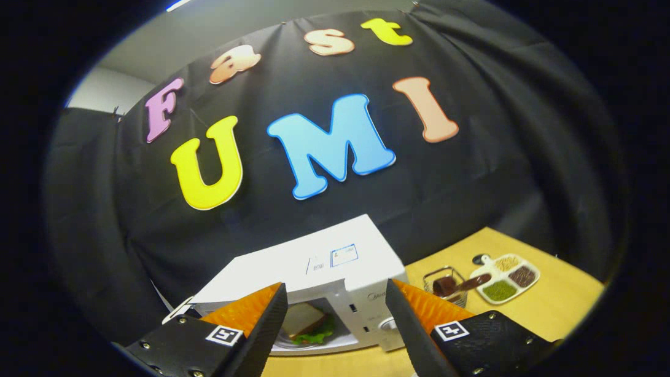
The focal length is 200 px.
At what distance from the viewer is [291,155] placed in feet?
1.910

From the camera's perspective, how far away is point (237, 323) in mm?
72

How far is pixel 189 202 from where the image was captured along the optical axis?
0.551 metres

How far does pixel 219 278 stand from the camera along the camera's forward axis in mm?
357

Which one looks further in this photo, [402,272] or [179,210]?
[179,210]

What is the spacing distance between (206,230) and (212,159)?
279 mm

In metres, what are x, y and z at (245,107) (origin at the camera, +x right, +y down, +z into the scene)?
(-0.303, -0.320, 0.576)

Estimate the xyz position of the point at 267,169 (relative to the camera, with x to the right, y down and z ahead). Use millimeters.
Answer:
(-207, -69, 580)

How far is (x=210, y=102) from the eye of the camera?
0.567 meters

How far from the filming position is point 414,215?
0.581 metres

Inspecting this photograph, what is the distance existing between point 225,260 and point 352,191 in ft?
1.680

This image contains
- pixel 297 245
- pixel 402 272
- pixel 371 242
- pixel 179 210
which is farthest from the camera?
pixel 179 210

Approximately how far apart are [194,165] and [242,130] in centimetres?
22.3

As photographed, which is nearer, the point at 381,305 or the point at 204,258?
the point at 381,305

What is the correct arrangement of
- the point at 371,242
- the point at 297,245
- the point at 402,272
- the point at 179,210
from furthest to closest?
the point at 179,210 → the point at 297,245 → the point at 371,242 → the point at 402,272

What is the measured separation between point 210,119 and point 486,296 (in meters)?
1.003

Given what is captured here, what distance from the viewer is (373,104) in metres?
0.589

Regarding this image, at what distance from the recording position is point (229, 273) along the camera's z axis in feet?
1.229

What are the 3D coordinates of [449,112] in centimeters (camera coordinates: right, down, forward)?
(41.9, -32.6, 59.0)

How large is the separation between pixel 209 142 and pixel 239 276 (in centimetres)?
51.2

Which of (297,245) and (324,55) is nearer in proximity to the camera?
(297,245)

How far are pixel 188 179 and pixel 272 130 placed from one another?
0.361 meters

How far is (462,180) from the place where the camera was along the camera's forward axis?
0.583 meters
